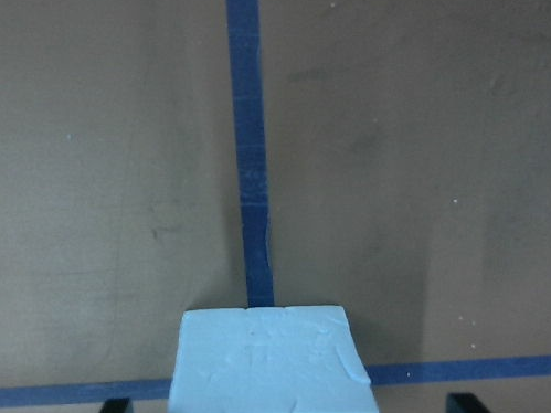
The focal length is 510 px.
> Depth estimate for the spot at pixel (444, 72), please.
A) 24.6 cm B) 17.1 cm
B
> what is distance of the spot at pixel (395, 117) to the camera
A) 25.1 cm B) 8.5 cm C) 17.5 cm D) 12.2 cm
C
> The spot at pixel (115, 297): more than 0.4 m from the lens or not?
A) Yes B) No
B
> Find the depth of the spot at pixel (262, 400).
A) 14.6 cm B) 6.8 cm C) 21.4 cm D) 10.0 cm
A
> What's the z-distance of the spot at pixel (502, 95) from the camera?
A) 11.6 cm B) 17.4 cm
B
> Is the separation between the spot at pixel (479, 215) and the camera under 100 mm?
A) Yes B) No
B
